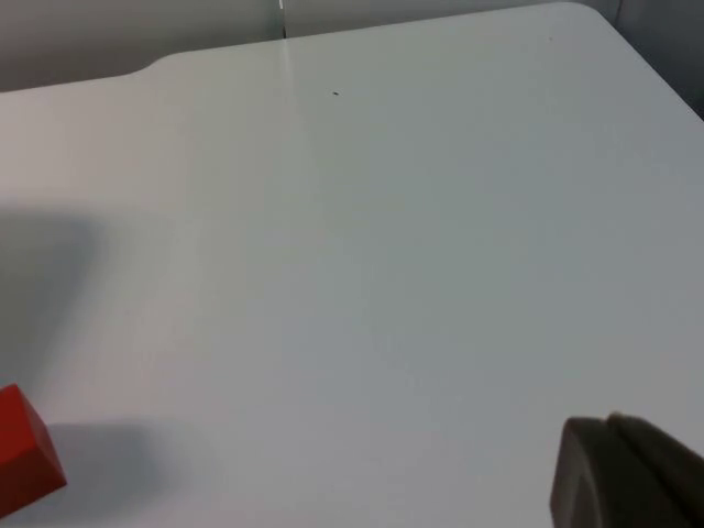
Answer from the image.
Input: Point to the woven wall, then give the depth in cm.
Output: woven wall not found
